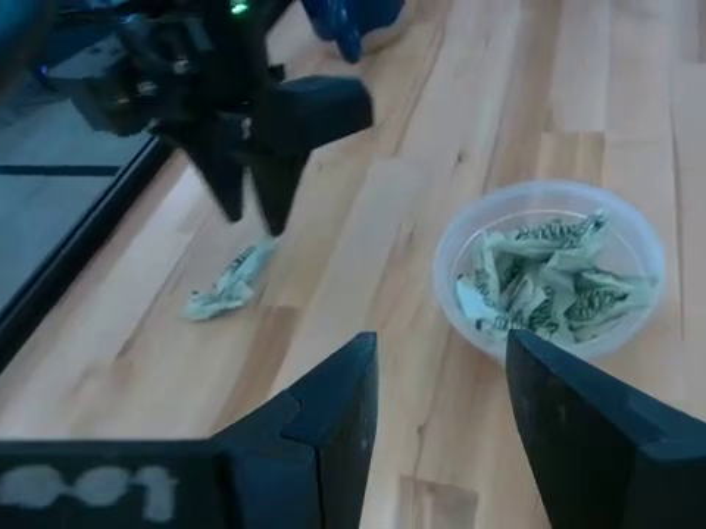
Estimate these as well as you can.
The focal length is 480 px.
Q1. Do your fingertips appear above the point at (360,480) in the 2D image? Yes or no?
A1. yes

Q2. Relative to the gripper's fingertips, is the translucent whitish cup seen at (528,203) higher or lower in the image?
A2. higher

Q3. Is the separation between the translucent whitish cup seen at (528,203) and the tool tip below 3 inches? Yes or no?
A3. no

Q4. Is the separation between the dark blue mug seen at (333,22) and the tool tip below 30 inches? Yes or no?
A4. yes

